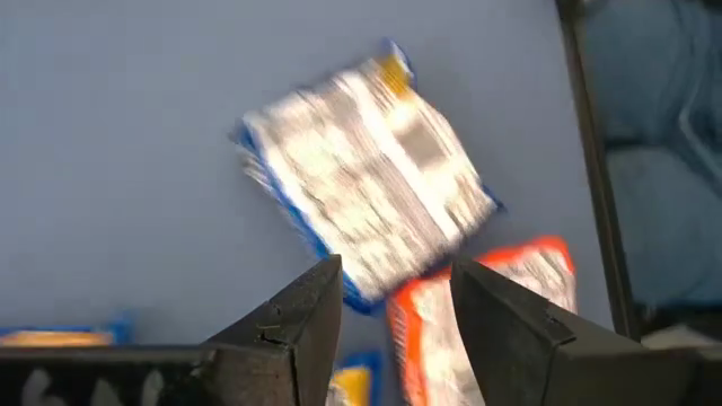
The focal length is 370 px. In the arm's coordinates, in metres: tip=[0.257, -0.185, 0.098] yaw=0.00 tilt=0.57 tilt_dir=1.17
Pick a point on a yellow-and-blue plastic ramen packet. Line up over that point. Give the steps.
Yellow-and-blue plastic ramen packet: at (354, 388)
Going straight down, the gripper lands at: (348, 270)
Offset right in the picture ~ 0.005 m
Offset up in the picture ~ -0.058 m
Picture right, in the arm's axes = (cos(yaw), sin(yaw)) = (cos(0.00), sin(0.00)) = (1.000, 0.000)
Picture up, in the arm's axes = (-sin(yaw), cos(yaw)) = (0.000, 1.000)
Move = offset right * picture right + offset up * picture up = 0.005 * (1.000, 0.000) + (-0.058) * (0.000, 1.000) = (0.005, -0.058) m
Target = tip + move = (0.257, -0.185) + (0.005, -0.058) = (0.262, -0.243) m
Distance to move = sqrt(0.005**2 + (-0.058)**2) = 0.058 m
Lined up before moving (within 0.02 m)? 0.058 >= 0.02, so no
